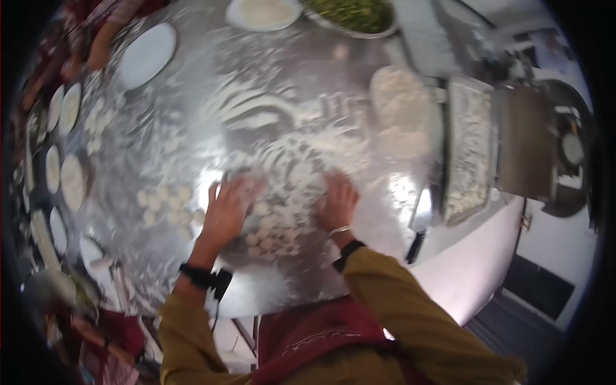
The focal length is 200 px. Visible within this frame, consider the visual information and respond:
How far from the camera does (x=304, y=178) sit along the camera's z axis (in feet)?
1.458

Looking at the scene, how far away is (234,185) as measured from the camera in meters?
0.353

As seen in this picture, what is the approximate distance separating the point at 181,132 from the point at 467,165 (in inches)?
35.08

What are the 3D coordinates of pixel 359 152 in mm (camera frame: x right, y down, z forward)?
(136, -76, 454)

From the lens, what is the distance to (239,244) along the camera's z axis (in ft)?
1.437

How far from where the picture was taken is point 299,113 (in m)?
0.419

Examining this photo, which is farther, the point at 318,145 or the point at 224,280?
the point at 318,145

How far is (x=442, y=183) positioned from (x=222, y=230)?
63.7 cm

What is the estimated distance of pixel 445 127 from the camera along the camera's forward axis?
1.608 feet

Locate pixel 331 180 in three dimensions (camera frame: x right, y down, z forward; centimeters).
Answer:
(6.4, -0.9, 43.3)

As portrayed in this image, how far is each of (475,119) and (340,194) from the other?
0.596m

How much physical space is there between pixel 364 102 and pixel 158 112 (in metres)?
0.513

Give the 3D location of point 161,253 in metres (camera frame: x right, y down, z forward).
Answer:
(-0.391, 0.191, 0.418)

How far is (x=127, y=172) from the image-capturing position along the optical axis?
1.211 ft

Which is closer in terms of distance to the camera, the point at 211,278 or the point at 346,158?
the point at 211,278

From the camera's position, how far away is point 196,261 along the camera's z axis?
0.310 meters

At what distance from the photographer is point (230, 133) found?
405mm

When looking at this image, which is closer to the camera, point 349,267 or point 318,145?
point 349,267

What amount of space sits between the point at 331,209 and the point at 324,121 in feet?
0.652

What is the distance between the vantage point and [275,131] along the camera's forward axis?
41.9 cm

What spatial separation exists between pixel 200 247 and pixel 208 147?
21.8 cm
